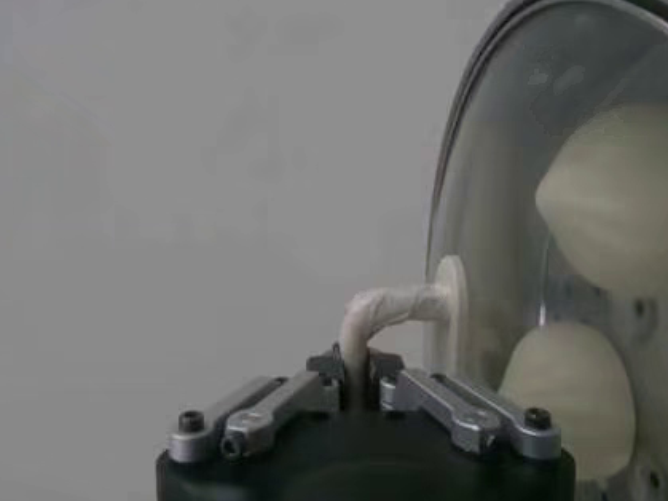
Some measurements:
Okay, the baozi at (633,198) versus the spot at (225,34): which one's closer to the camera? The nearer one is the baozi at (633,198).
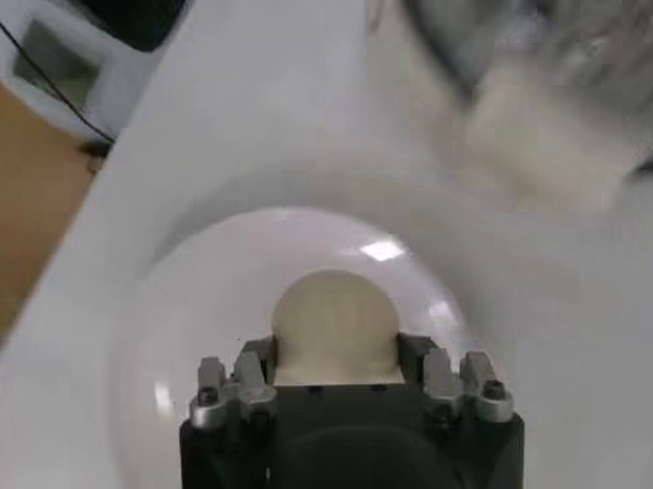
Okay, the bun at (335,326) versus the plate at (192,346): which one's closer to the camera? The nearer one is the bun.
